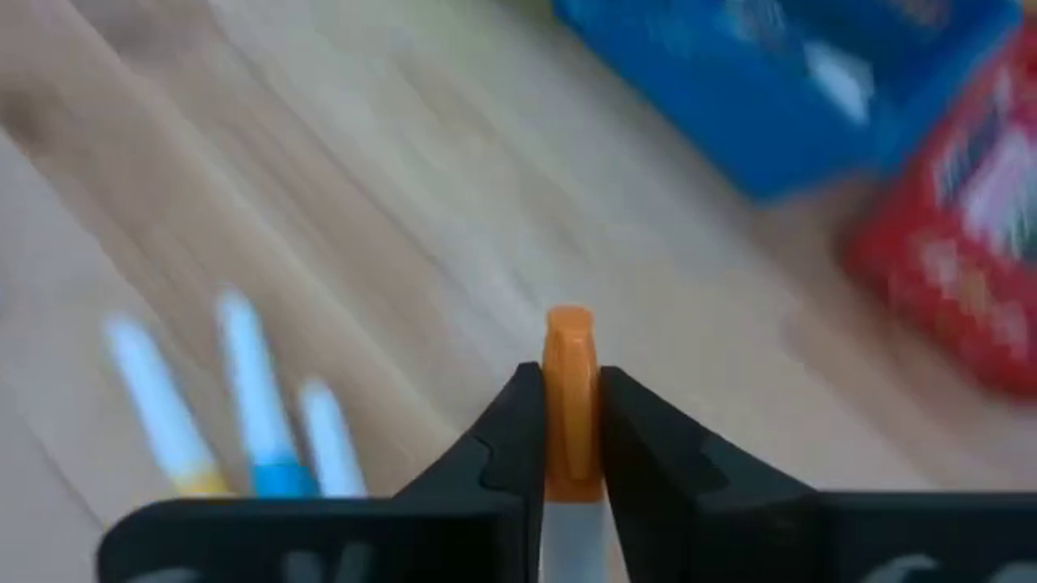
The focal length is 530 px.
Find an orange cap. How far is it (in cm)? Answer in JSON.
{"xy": [571, 358], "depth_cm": 9.8}
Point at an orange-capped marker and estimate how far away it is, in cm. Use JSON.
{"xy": [574, 485], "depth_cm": 9.3}
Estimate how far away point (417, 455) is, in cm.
16.2
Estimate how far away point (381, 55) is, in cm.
20.5
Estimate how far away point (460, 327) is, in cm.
17.6
